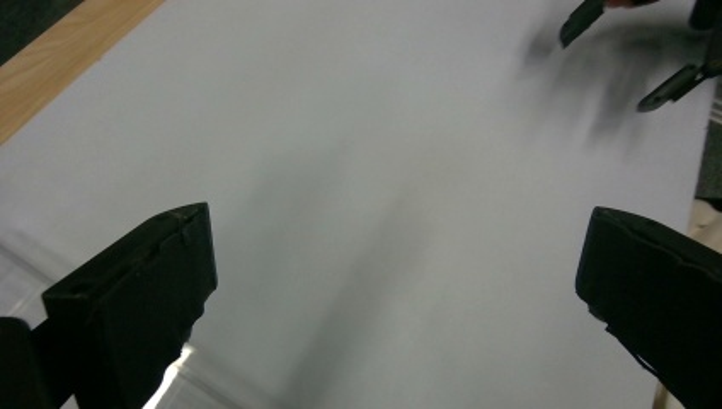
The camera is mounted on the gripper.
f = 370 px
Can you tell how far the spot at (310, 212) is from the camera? 10.9 inches.
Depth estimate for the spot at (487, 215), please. 11.0 inches.
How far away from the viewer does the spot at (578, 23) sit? 11.9 inches.
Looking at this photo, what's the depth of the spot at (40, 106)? 12.1 inches.
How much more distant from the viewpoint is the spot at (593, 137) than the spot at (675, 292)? 9.7 inches.
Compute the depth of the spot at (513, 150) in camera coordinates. 11.9 inches.
